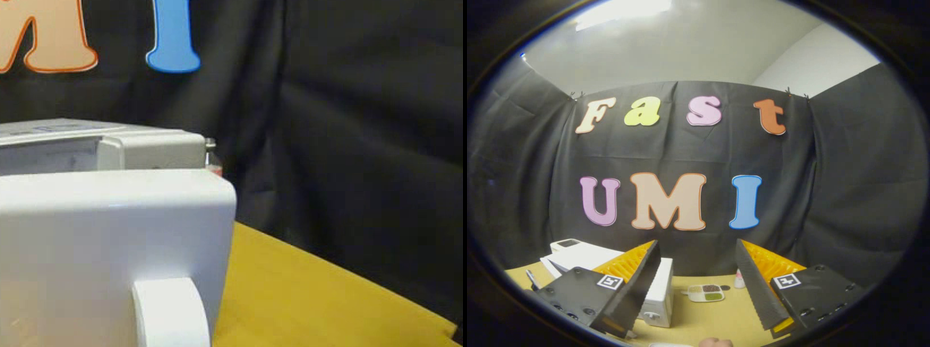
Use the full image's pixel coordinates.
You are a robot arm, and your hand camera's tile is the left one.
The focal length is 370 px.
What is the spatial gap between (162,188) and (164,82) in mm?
659

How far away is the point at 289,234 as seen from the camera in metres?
1.034

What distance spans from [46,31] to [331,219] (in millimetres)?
921

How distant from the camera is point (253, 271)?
50.7cm

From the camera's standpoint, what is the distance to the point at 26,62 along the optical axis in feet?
1.665

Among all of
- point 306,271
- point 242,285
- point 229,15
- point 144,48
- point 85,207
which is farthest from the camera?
point 229,15

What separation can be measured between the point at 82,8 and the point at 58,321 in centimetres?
64.8

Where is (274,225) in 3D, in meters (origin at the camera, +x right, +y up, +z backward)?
(0.127, -0.157, -1.025)

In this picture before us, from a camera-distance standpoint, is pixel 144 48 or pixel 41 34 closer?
pixel 41 34

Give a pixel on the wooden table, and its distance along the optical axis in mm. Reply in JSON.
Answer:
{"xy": [327, 315], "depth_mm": 429}

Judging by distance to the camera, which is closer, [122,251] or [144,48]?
[122,251]

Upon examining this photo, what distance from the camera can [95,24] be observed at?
594 millimetres

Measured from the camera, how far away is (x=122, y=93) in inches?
25.81

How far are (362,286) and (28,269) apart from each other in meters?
0.551

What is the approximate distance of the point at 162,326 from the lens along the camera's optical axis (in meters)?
0.105

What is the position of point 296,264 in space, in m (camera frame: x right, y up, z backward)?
(0.111, -0.153, -0.561)

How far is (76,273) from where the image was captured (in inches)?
4.07

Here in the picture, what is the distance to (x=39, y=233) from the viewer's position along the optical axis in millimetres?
95
